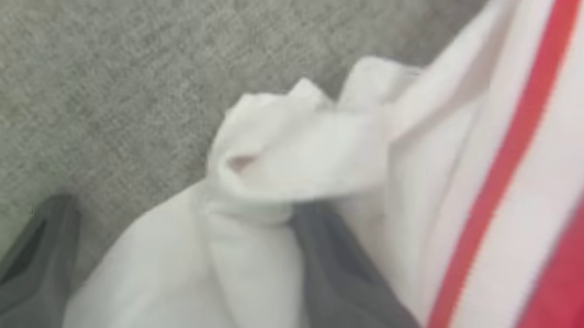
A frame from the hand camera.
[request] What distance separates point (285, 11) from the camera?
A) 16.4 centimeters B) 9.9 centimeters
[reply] B
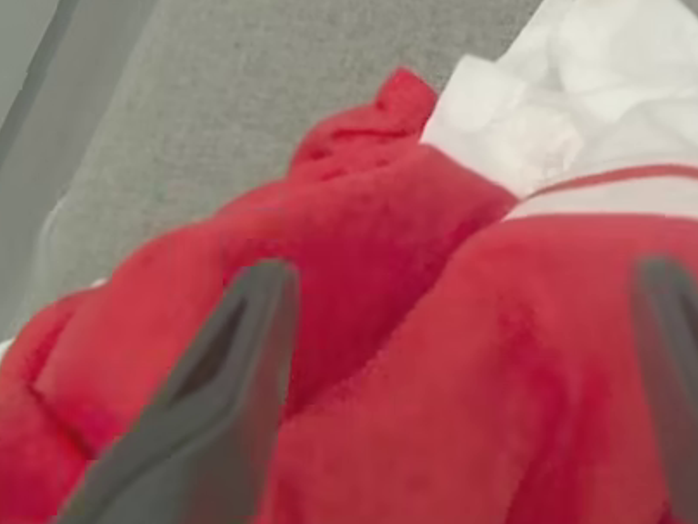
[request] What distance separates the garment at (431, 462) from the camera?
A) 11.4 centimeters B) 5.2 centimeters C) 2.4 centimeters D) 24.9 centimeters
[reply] A
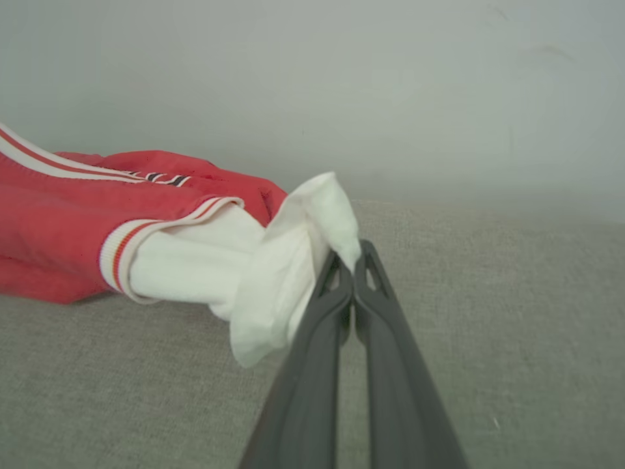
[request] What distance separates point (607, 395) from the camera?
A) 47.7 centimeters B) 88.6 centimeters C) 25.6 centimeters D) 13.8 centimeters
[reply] D
